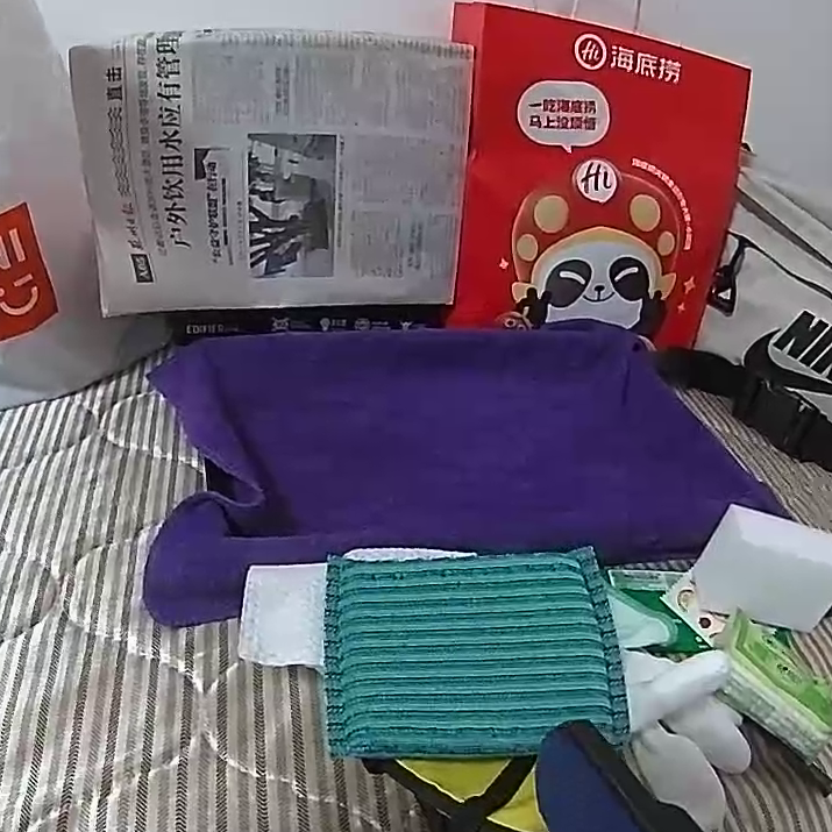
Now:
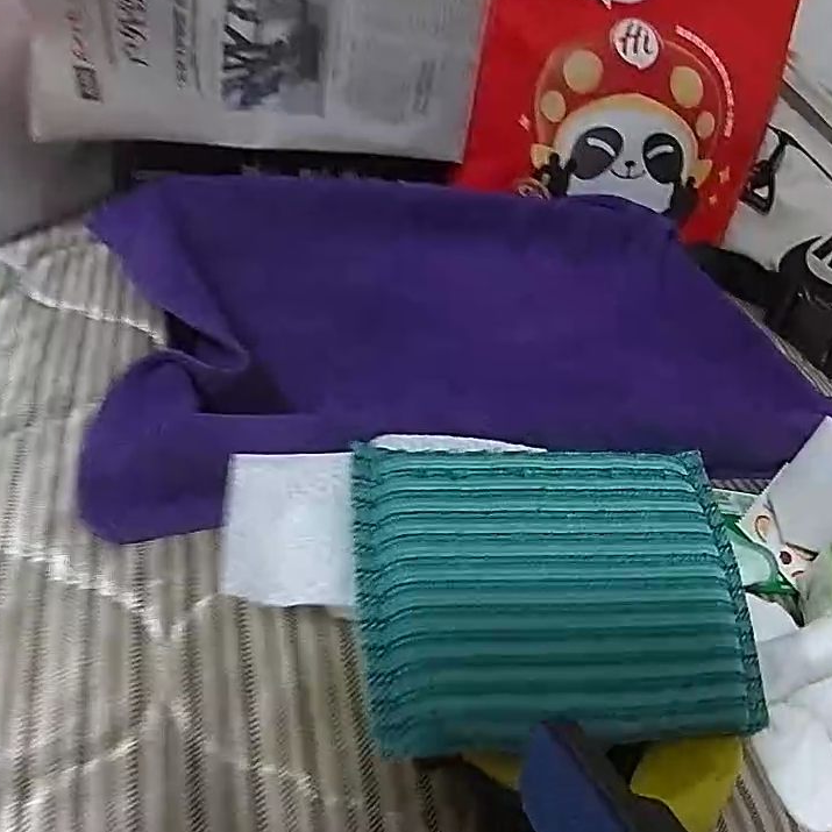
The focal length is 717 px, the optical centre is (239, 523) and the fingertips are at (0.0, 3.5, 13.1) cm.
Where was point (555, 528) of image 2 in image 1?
[468, 609]
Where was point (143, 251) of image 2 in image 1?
[189, 404]
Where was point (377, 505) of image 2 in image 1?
[341, 598]
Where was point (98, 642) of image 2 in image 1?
[160, 694]
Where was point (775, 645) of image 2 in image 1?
[639, 687]
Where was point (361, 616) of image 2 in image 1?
[325, 671]
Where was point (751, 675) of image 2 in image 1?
[617, 709]
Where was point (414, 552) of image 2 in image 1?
[364, 628]
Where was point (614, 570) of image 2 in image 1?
[507, 637]
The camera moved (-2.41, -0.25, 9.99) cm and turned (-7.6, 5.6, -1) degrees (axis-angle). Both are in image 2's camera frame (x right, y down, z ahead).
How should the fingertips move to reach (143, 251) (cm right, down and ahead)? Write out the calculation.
In image 1: (189, 404)
Lens distortion: too large to triangulate
Depth by eye ≈ 30.6 cm
Right of the camera ≈ -4.3 cm
Down from the camera ≈ -12.3 cm
Offset = (right, down, depth) - fingertips = (-4.3, -12.3, 30.6) - (0.0, 3.5, 13.1) = (-4.3, -15.8, 17.5) cm
Between the fingers? no
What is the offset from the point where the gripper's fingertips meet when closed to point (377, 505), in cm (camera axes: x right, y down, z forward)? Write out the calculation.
In image 1: (341, 598)
Lens distortion: small
With the camera's turn undone = (341, 598) rotated by (7.6, -5.6, 1) degrees = (269, 503)
Parallax in x = 269 - 377 = -108 px
Pixels from centre = 269 - 239 = 30 px
Depth = (focal length * move right - pixels from centre * move ahead) / parallax = (717 * (-2.41) - 30 * 9.99) / (-108) = (-1727.97 - 299.7) / (-108) = -2027.67 / (-108) = 18.8 cm
Right of the camera = (x - centre x) * depth / focal length = (377 - 239) * 18.8 / 717 = 3.6 cm
Down from the camera = (y - centre y) * depth / focal length = (505 - 523) * 18.8 / 717 = -0.5 cm
Offset = (right, down, depth) - fingertips = (3.6, -0.5, 18.8) - (0.0, 3.5, 13.1) = (3.6, -4.0, 5.7) cm
Between the fingers? no
